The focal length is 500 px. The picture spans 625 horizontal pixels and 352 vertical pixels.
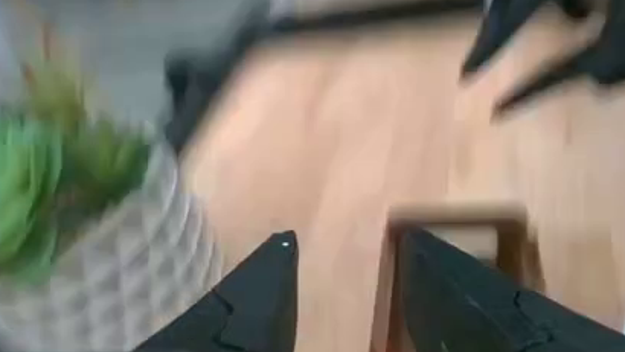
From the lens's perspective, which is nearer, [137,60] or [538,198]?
[538,198]

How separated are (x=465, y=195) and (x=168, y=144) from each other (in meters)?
0.278

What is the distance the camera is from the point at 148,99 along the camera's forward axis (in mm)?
2407

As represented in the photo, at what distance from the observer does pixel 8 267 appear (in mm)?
212

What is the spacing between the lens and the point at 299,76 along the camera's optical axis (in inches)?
20.40

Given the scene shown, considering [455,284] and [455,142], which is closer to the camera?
[455,284]

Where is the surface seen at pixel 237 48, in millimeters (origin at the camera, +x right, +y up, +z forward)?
(-91, 153, 583)

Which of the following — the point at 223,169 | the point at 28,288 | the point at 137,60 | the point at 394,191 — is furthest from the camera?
the point at 137,60

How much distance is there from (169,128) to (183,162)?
0.041 m

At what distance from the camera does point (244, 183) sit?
0.417 m

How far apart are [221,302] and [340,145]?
0.351 meters

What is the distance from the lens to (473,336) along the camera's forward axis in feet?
0.232

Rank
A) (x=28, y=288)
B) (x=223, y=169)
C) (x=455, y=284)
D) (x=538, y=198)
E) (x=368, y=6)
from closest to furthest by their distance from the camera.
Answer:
(x=455, y=284)
(x=28, y=288)
(x=538, y=198)
(x=223, y=169)
(x=368, y=6)

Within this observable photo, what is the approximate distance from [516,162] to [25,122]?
1.006 ft

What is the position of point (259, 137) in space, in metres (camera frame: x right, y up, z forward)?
(-0.049, 0.036, 0.459)

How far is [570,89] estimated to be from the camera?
0.390m

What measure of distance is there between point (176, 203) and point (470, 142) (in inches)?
8.98

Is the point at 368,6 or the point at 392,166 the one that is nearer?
the point at 392,166

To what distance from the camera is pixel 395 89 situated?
0.455m

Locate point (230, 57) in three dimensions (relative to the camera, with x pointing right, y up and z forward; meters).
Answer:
(-0.096, 0.139, 0.570)

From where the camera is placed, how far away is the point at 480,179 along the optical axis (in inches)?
13.73

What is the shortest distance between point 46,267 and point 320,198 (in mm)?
208

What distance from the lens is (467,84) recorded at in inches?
16.96
